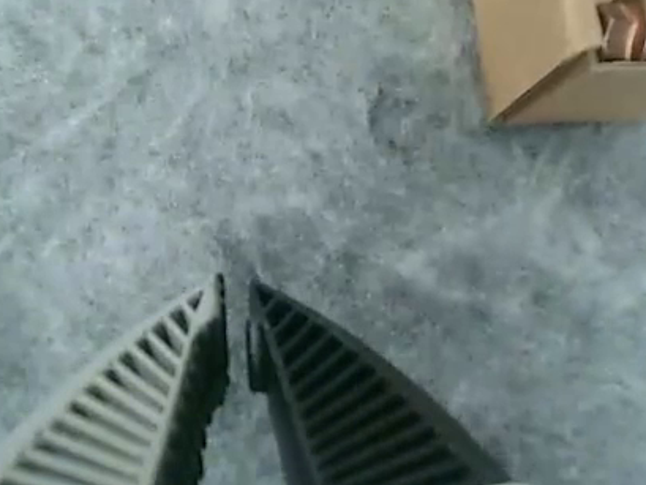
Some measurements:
> Which one is closer to the lens, the spot at <594, 76> or the spot at <155, 163>, in this image?
A) the spot at <155, 163> B) the spot at <594, 76>
B
> Camera-to-spot at <283, 8> range?
A) 4 inches B) 6 inches
B
> Is the spot at <556, 348> farther from the camera than the spot at <356, 362>?
A) Yes B) No
A
